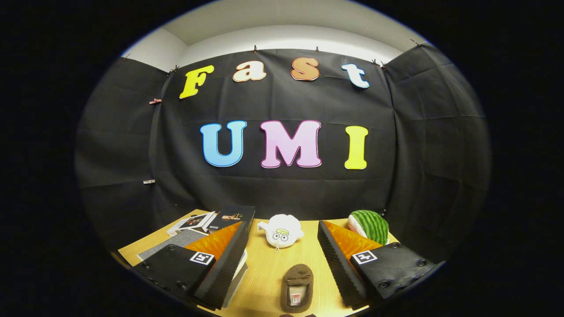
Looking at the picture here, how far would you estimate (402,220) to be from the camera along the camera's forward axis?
0.721 m

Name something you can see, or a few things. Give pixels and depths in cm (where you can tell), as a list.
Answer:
- brown slipper (297, 288)
- watermelon plush (369, 226): 42.0 cm
- grey mat (183, 237)
- white plush toy (280, 231): 50.0 cm
- dark box (231, 217): 56.6 cm

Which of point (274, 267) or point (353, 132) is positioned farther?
point (353, 132)

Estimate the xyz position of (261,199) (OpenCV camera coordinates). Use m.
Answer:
(-0.152, 0.254, 0.868)

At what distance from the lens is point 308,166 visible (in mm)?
846

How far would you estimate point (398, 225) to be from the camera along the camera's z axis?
0.740 m

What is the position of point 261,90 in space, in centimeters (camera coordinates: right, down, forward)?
(-15.9, -54.2, 80.0)

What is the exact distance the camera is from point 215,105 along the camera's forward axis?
808mm

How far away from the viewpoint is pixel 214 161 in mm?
850

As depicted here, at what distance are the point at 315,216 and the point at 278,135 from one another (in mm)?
632

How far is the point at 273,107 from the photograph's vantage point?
2.668 feet

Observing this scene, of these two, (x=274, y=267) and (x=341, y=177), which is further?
(x=341, y=177)

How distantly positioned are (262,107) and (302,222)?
0.804 meters

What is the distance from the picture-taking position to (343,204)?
87.0cm

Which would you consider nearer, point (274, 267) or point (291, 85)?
point (274, 267)

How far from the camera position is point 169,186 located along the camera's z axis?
83.4 cm

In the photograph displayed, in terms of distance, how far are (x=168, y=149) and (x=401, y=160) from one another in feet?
5.599

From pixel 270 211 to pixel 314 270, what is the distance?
22.38 inches
